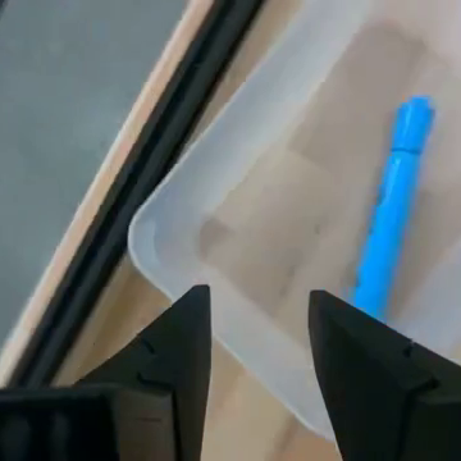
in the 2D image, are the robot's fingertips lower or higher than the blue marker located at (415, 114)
lower
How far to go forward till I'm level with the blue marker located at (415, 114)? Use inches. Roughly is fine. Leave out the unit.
5
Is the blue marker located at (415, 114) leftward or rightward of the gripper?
right
